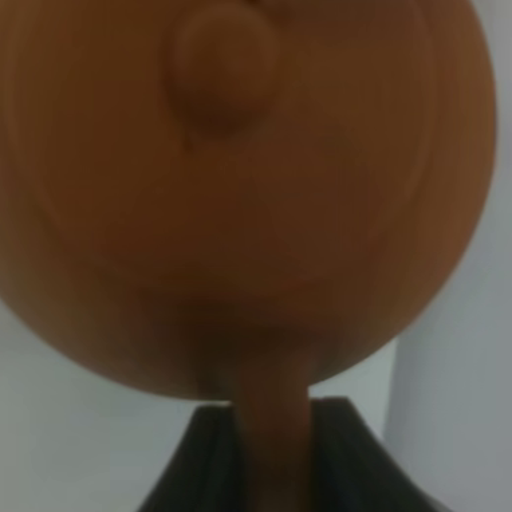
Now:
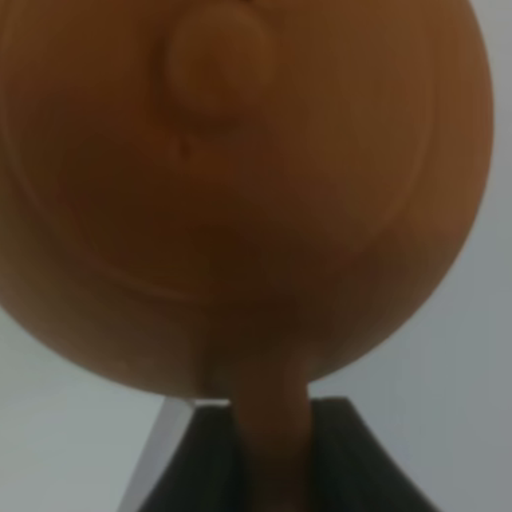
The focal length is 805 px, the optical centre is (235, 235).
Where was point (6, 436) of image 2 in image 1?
out of view
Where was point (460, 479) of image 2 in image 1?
out of view
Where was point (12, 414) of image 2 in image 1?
hidden
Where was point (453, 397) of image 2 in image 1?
out of view
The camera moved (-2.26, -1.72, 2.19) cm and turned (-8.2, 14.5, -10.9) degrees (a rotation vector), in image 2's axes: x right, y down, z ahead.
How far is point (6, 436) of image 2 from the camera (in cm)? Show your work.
In image 1: out of view, so can't triangulate
Depth by eye ≈ 30.6 cm
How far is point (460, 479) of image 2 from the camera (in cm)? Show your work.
In image 1: out of view, so can't triangulate
Depth by eye ≈ 34.3 cm
